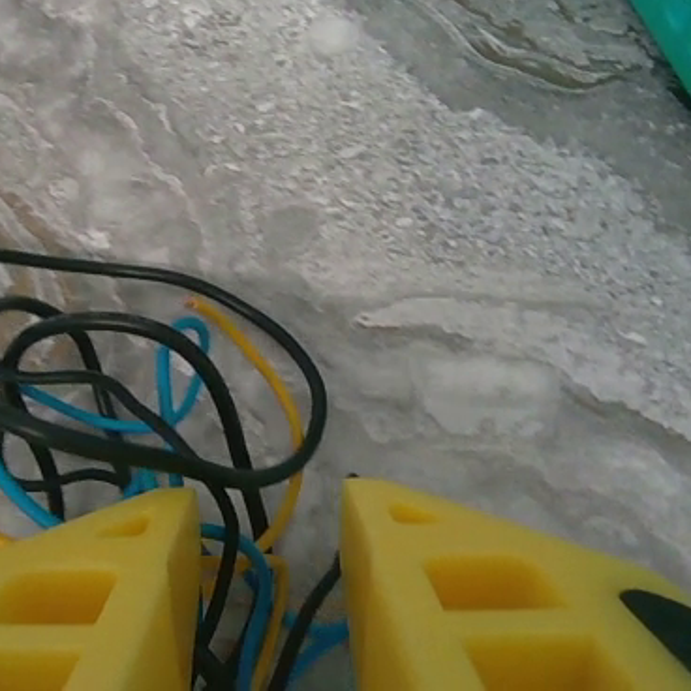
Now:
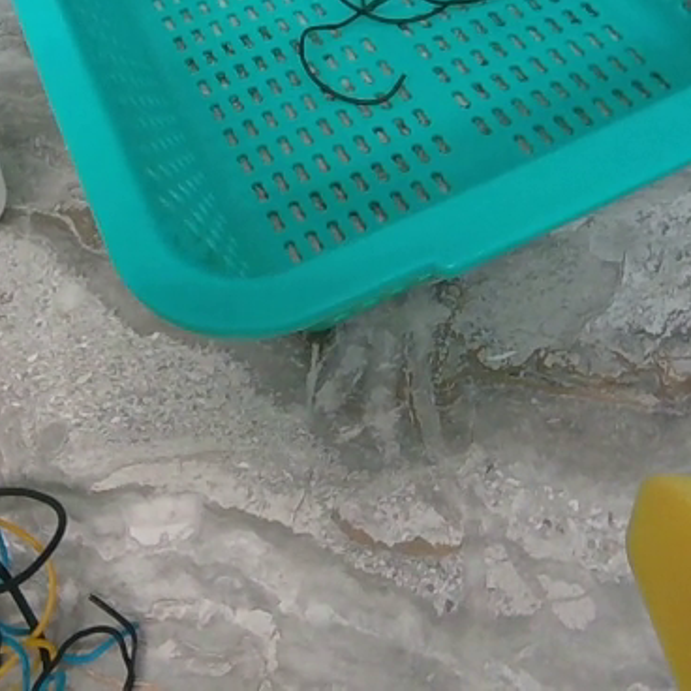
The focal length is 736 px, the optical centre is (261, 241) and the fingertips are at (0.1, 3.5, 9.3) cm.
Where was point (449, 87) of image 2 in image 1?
out of view
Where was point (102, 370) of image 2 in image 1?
[383, 146]
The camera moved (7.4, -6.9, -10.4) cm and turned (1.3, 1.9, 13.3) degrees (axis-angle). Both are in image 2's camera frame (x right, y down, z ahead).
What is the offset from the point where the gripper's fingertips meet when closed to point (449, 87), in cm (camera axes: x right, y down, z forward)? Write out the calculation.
Same point in image 1: out of view, so can't triangulate
Depth by eye ≈ 29.9 cm
Right of the camera = (x - centre x) * depth / focal length = (449 - 261) * 29.9 / 736 = 7.6 cm
Down from the camera = (y - centre y) * depth / focal length = (87 - 241) * 29.9 / 736 = -6.3 cm
From the fingertips = (right, down, depth) - fingertips = (7.6, -6.3, 29.9) - (0.1, 3.5, 9.3) = (7.5, -9.8, 20.6) cm
Between the fingers? no
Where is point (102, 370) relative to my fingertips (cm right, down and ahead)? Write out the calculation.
Same point in image 1: (383, 146)
Lens distortion: small
With the camera's turn undone = (383, 146) rotated by (-1.3, -1.9, -13.3) degrees = (335, 141)
Parallax in x = 335 - 102 = 233 px
Pixels from centre = 335 - 261 = 74 px
Depth = (focal length * move right - pixels from centre * move ahead) / parallax = (736 * 7.4 - 74 * (-10.4)) / 233 = (5446.4 - (-769.6)) / 233 = 6216 / 233 = 26.7 cm
Right of the camera = (x - centre x) * depth / focal length = (102 - 261) * 26.7 / 736 = -5.8 cm
Down from the camera = (y - centre y) * depth / focal length = (370 - 241) * 26.7 / 736 = 4.7 cm
From the fingertips = (right, down, depth) - fingertips = (-5.8, 4.7, 26.7) - (0.1, 3.5, 9.3) = (-5.9, 1.2, 17.4) cm
Between the fingers? no
